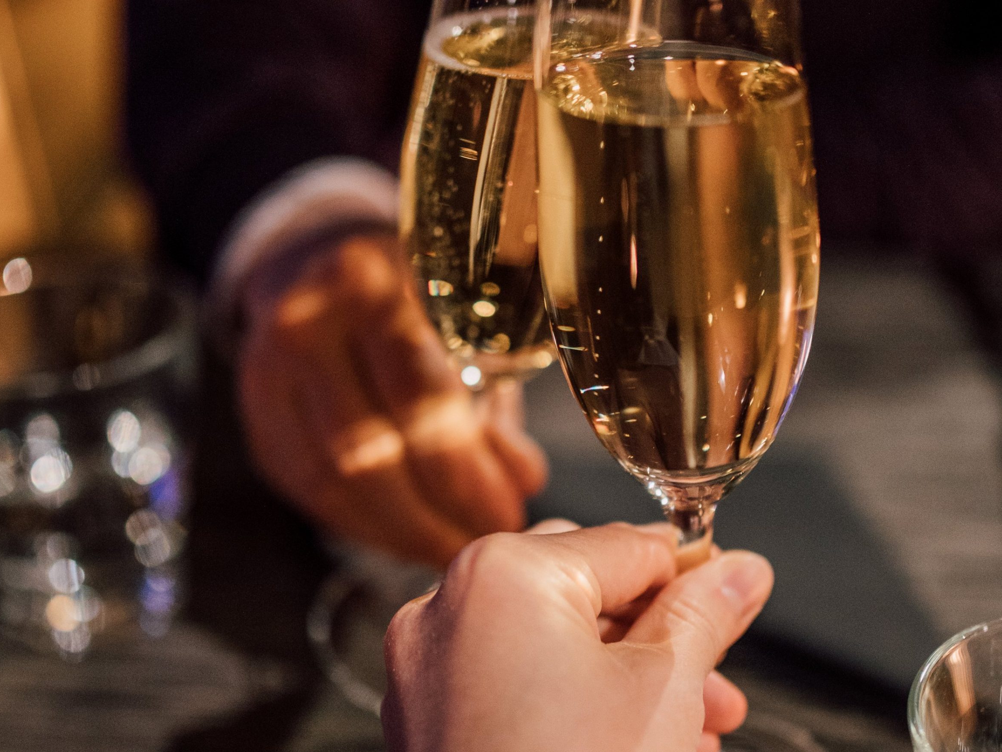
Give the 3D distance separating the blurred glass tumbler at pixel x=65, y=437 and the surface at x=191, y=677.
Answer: 8.3 centimeters
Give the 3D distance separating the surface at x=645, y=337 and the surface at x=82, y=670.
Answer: 18.1 centimeters
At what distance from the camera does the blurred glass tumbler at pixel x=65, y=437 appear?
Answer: 44.9 centimeters
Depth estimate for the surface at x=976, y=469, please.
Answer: 45.8 centimeters
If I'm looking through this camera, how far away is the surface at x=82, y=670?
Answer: 41.2 centimeters
